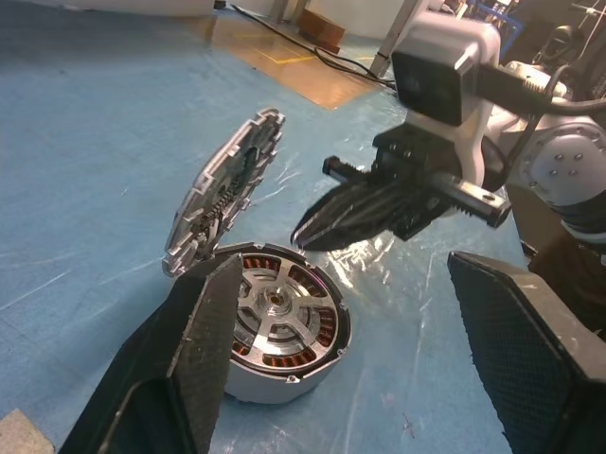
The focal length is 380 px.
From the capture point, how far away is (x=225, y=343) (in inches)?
3.41

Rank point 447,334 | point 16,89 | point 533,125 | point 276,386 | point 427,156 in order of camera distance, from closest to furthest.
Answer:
point 276,386
point 427,156
point 533,125
point 447,334
point 16,89

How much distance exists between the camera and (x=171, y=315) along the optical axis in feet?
0.230

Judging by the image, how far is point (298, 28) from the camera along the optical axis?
107.9 cm

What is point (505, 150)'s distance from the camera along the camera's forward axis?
0.234 metres

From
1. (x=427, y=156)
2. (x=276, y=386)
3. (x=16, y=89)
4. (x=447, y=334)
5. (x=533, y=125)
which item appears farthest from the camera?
(x=16, y=89)

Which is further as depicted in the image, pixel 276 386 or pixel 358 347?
pixel 358 347

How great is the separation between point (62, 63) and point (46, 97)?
90 millimetres

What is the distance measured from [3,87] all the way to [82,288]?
0.791ft

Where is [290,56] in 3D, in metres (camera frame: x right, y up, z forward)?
(-0.032, 0.381, 0.813)

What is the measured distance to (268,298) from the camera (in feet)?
0.681

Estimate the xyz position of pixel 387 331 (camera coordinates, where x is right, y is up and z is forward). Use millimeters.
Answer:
(59, -72, 265)

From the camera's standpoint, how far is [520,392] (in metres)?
0.071

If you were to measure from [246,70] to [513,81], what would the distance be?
0.530m

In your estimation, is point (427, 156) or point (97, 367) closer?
point (97, 367)

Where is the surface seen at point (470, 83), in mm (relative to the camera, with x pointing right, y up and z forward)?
(76, 67, 170)

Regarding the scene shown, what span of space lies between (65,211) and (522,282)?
258mm

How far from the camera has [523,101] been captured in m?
0.170

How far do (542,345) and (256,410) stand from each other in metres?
0.154

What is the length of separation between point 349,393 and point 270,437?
0.056m

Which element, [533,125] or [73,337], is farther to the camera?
[533,125]

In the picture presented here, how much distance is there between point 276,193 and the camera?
14.03 inches

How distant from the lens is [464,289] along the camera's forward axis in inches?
3.77
